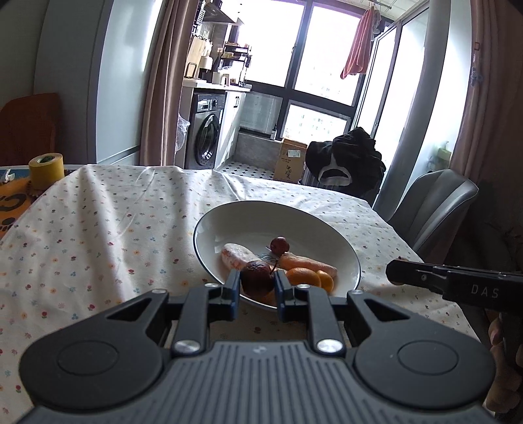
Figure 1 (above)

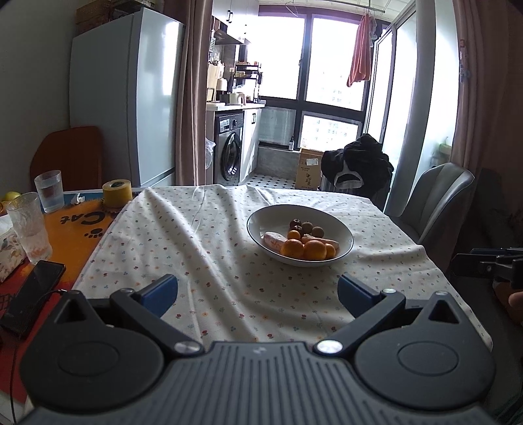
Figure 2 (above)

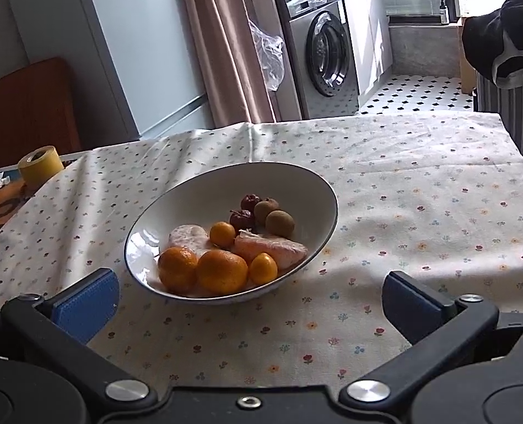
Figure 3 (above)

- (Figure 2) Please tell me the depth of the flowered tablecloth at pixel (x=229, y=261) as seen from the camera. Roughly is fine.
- 0.41 m
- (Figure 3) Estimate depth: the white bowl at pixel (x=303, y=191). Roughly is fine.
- 0.41 m
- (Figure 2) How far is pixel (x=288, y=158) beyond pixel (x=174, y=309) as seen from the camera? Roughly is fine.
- 2.59 m
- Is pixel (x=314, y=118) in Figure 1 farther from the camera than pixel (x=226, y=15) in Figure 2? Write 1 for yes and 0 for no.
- 1
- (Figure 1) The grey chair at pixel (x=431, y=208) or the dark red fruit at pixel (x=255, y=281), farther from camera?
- The grey chair
